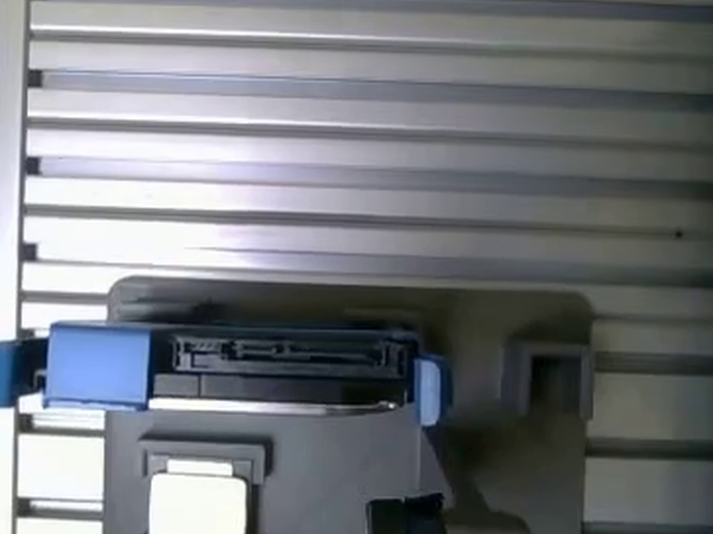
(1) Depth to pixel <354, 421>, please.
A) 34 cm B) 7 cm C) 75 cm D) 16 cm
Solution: A
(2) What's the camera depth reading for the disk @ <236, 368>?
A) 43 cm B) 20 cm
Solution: B
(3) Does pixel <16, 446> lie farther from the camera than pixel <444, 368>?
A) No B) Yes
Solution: B
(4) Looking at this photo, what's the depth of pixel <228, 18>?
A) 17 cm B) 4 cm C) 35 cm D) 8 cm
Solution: C
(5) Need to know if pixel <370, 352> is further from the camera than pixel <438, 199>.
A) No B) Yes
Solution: A
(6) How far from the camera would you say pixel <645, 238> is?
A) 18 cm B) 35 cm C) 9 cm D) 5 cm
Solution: B
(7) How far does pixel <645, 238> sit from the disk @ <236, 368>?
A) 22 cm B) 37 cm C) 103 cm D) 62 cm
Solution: A
